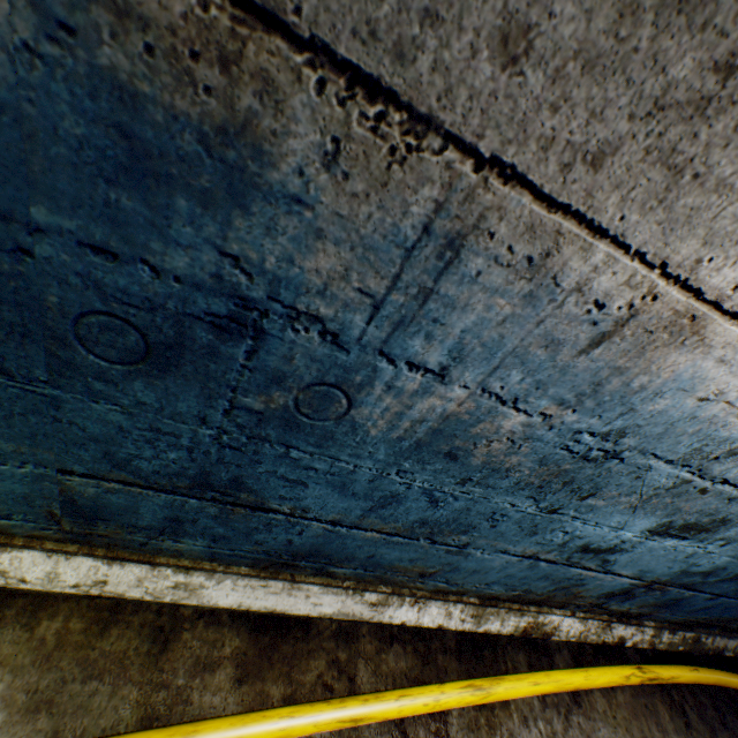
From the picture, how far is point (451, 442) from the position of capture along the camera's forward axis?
0.85 m

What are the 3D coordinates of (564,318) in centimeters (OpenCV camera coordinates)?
(33, -8, 62)

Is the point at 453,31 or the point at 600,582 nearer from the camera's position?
the point at 453,31

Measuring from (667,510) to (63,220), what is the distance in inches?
62.4

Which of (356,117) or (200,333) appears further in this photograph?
(200,333)

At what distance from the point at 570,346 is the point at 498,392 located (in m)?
0.15

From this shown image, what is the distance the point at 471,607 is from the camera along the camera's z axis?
1675 mm

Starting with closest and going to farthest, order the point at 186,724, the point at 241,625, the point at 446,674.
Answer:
the point at 186,724 < the point at 241,625 < the point at 446,674

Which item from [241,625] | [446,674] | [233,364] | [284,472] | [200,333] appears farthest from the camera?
[446,674]

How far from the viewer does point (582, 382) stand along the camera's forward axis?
725mm

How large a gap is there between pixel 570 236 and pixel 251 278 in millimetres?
462

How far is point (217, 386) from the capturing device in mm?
700

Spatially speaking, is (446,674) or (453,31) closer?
(453,31)

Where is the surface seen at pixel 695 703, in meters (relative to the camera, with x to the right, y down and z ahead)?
(1.82, 1.86, 2.05)

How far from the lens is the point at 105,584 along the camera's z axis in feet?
3.92

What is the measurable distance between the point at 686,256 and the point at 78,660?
70.3 inches

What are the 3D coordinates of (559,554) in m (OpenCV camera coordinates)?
(0.69, 0.67, 1.34)

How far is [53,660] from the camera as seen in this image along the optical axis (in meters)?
1.08

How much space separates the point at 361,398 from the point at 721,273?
2.03 feet

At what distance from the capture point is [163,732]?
105 centimetres

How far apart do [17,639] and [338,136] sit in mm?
1589

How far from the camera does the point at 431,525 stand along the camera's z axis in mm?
1142

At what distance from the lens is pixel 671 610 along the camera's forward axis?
1.94m
